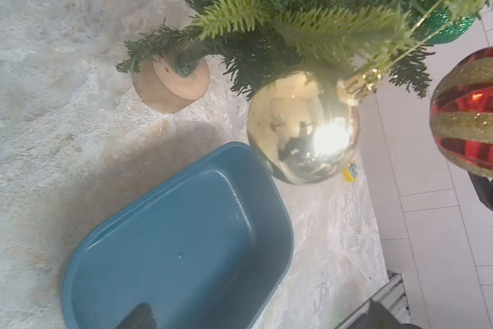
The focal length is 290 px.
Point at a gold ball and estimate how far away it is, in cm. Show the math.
Position in the image: (301, 115)
Endpoints: (248, 131), (359, 121)
Span in the image = sqrt((359 - 248)^2 + (131 - 121)^2) = 111 px
Actual span ≈ 5.2 cm
Distance from the camera = focal length * actual span / span in the image = 290 * 5.2 / 111 = 13.6 cm
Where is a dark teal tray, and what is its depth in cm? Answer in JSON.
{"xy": [193, 252], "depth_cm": 34.0}
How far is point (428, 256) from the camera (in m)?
0.71
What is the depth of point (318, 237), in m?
0.53
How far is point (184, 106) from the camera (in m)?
0.35
